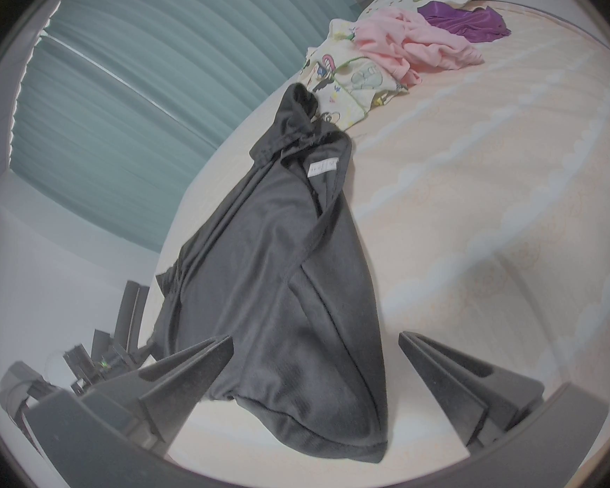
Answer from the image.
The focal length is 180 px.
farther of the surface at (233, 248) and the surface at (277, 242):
The surface at (233, 248).
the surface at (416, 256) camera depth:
4.1 inches.
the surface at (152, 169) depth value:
50.9 inches.
